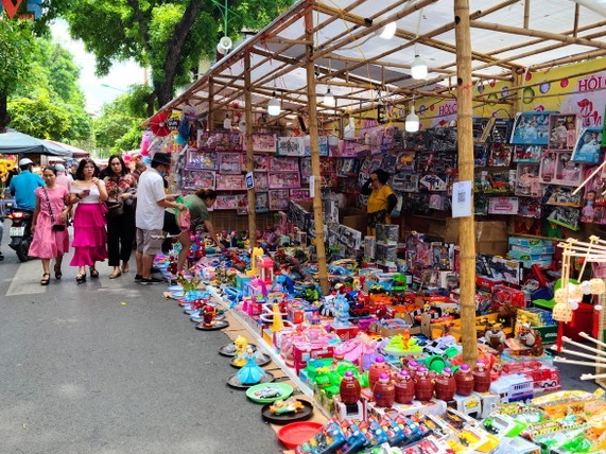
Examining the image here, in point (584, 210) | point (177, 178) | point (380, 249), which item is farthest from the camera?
point (177, 178)

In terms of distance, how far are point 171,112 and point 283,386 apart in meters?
10.2

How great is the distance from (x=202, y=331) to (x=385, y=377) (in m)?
2.83

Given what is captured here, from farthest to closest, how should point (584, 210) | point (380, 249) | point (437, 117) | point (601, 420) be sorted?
1. point (437, 117)
2. point (380, 249)
3. point (584, 210)
4. point (601, 420)

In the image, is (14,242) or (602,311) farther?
(14,242)

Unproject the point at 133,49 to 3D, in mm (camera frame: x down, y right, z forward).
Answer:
(-6767, -6451, 20178)

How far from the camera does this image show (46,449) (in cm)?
327

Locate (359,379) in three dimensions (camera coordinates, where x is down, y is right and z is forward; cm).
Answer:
(110, 41, 368)

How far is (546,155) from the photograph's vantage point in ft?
21.4

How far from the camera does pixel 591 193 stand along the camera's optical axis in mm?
5932

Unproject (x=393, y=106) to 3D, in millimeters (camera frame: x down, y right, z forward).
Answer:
(-2216, 1665, 9465)

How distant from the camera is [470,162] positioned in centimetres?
366

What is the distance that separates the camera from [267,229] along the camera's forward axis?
1061 cm

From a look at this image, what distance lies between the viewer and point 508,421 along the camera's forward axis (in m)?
2.95

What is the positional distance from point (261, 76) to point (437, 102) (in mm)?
3159

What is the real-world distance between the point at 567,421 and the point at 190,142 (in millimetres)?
8744

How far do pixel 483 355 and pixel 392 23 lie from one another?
9.44 feet

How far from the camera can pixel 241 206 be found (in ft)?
34.2

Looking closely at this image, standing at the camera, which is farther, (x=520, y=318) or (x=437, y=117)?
(x=437, y=117)

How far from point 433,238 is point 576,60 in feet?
10.0

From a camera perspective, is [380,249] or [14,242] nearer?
[380,249]

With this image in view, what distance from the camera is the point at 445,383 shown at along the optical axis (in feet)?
11.1

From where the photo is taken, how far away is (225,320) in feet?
19.5
